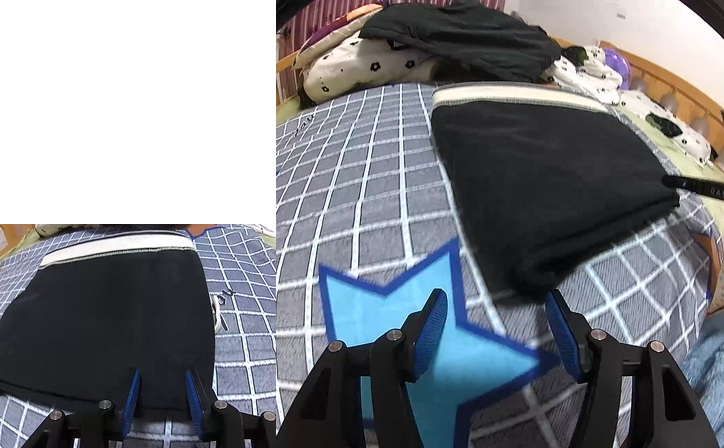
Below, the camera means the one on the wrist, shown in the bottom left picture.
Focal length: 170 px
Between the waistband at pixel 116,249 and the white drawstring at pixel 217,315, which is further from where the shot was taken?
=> The waistband is more distant.
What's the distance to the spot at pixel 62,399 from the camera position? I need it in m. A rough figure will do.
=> The camera is 0.14 meters from the spot at pixel 62,399.
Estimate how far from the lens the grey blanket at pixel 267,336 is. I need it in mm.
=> About 160 millimeters.
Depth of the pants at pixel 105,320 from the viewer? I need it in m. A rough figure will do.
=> The depth is 0.17 meters.
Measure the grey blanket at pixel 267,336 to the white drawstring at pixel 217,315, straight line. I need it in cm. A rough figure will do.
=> Around 7 centimeters.
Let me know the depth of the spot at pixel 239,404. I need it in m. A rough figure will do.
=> Around 0.13 meters.
